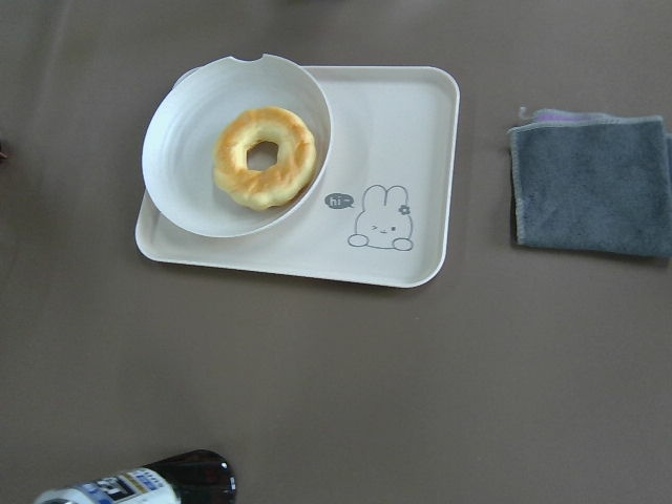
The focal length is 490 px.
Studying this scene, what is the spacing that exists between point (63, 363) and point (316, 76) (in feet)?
1.26

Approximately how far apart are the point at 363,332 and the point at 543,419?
157 millimetres

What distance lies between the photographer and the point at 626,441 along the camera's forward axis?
1.190 ft

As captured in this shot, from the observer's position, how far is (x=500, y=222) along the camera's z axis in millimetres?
428

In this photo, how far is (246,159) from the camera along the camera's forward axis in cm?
47.7

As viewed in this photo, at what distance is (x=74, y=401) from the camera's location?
46.6 centimetres

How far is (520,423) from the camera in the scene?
38.1 centimetres

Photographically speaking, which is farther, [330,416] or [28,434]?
[28,434]

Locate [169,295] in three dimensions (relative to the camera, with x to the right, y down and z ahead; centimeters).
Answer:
(-16.4, 4.4, 47.5)

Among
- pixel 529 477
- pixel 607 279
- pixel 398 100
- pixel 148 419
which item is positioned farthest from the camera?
pixel 398 100

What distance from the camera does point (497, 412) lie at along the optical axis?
1.268ft

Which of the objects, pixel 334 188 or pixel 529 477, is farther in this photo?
pixel 334 188

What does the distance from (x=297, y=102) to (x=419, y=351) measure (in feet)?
0.89

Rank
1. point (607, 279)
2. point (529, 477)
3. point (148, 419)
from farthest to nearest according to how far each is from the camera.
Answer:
point (148, 419) > point (607, 279) > point (529, 477)

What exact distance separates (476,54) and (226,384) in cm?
39.6

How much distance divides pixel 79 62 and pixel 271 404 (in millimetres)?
473

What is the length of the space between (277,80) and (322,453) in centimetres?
36.1

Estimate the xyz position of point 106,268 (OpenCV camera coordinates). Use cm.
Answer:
(-23.7, 1.8, 50.0)

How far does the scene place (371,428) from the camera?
1.322 feet

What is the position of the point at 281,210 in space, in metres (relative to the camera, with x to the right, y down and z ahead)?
(-0.053, -0.038, 0.464)

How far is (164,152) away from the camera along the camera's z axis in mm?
507

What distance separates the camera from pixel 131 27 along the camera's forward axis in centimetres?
58.5

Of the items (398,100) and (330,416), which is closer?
(330,416)
